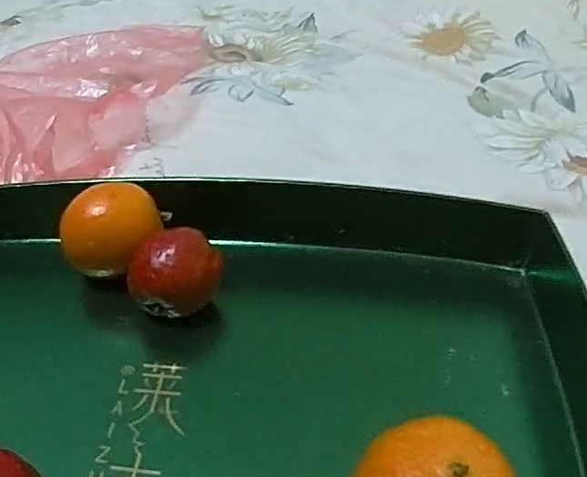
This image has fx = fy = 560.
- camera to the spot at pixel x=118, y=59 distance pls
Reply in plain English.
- Estimated at 16.4 inches.
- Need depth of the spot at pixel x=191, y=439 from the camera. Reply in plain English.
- Depth: 6.3 inches.
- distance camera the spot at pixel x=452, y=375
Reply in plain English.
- Roughly 7.3 inches from the viewpoint.
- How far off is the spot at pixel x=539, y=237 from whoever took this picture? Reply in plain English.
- That's 8.9 inches.
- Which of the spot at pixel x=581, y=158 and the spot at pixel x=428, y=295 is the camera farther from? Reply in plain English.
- That's the spot at pixel x=581, y=158.
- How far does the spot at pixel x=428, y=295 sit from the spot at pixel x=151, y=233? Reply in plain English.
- 4.4 inches or so.
